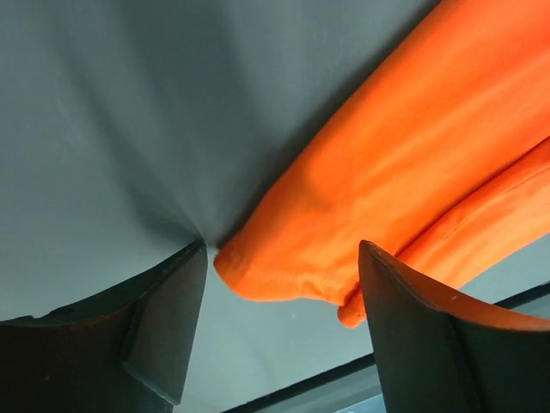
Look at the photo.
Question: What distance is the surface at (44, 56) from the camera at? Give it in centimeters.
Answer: 8.2 centimeters

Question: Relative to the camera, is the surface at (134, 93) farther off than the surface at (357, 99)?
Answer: no

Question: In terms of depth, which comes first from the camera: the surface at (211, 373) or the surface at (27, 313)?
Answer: the surface at (27, 313)

